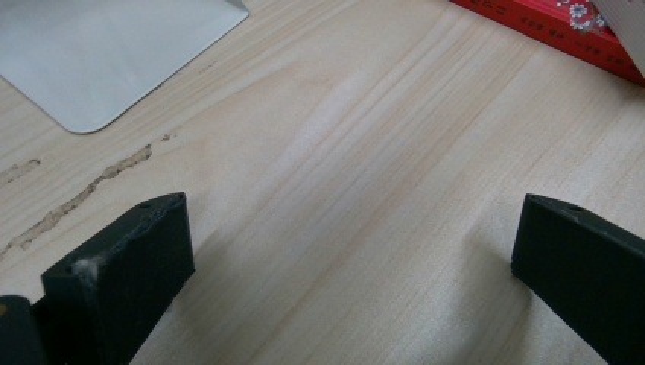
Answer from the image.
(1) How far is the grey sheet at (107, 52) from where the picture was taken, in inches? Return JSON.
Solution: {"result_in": 5.2}
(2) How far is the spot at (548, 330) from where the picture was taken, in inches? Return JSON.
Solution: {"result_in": 3.5}
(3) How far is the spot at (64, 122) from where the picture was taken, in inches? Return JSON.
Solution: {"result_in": 4.6}
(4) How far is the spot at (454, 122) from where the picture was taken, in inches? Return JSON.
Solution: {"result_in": 4.7}
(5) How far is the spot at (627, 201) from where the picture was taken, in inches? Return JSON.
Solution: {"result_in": 4.2}
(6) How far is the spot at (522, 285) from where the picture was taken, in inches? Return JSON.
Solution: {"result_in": 3.7}
